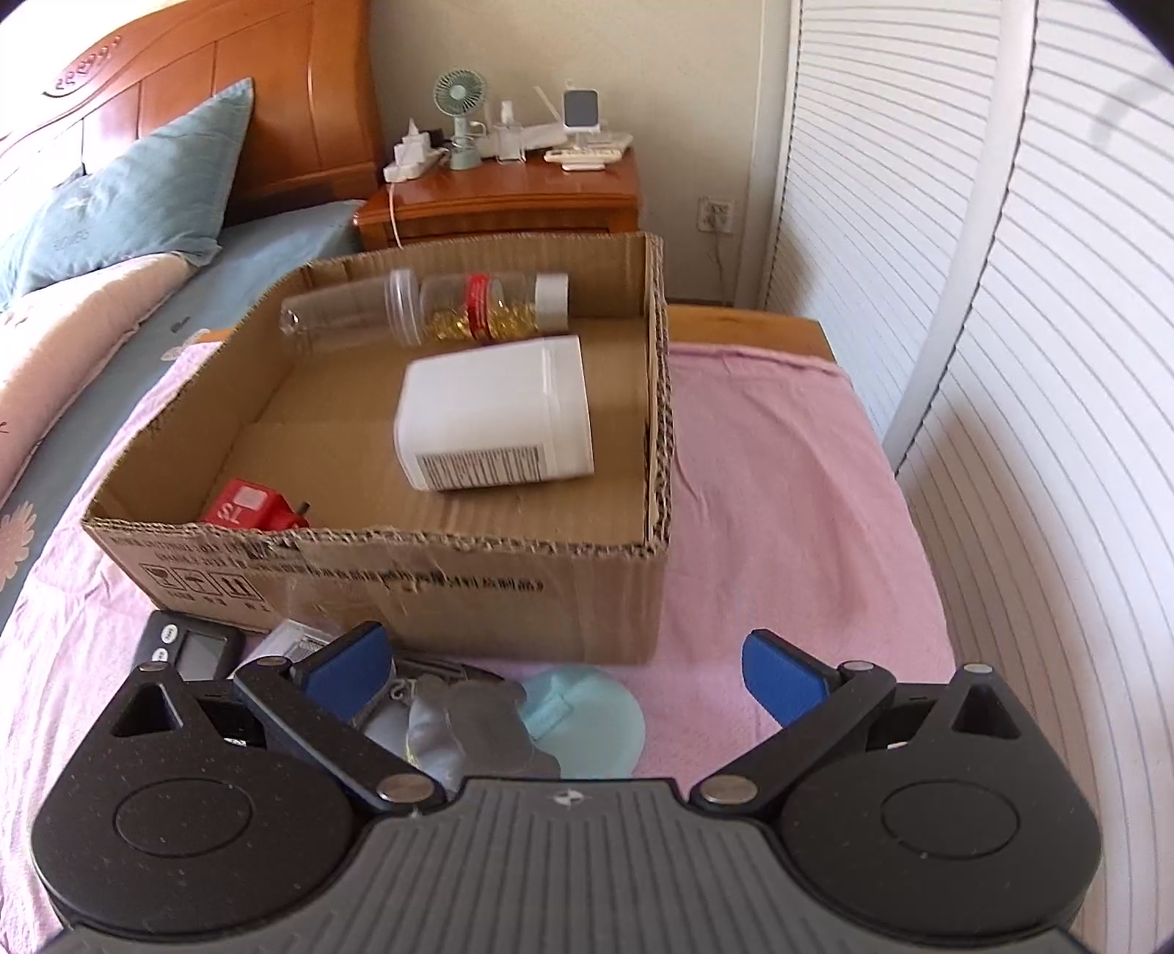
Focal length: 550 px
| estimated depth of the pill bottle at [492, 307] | 31.2 cm. |
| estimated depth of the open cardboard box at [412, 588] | 17.1 cm. |
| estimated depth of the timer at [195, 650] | 20.8 cm. |
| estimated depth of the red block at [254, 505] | 22.0 cm. |
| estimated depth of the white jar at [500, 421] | 22.1 cm. |
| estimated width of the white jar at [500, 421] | 8.3 cm. |
